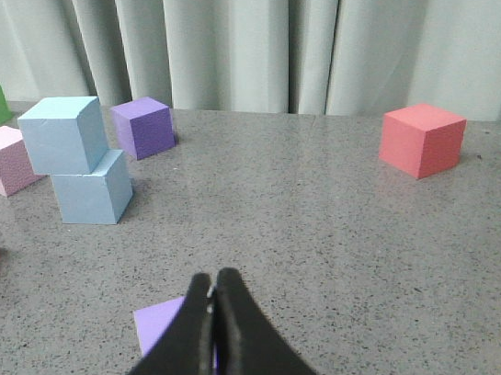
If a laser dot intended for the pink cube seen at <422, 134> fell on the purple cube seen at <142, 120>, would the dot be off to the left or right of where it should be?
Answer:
left
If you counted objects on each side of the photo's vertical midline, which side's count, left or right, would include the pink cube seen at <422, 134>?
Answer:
right
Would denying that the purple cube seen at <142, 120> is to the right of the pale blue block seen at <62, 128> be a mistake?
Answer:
yes
